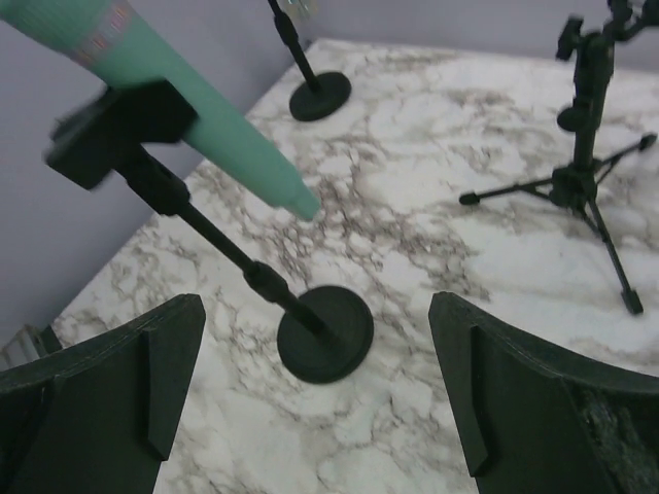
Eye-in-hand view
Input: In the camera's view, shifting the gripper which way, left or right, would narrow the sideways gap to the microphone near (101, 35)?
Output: left
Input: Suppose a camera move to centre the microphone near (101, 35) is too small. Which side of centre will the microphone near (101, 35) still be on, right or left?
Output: left
